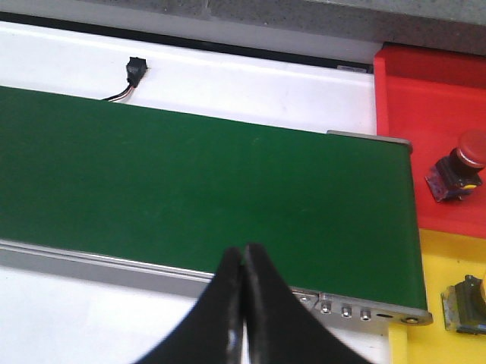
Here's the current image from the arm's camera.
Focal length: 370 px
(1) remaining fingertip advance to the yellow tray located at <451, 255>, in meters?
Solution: ~0.207 meters
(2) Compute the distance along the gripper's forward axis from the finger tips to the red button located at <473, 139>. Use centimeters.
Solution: ~23.2 centimeters
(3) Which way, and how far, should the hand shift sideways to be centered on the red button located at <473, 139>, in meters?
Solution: 0.205 meters right
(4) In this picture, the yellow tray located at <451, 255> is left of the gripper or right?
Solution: right
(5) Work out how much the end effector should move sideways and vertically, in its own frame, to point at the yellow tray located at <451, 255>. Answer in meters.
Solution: 0.193 meters right and 0.126 meters down
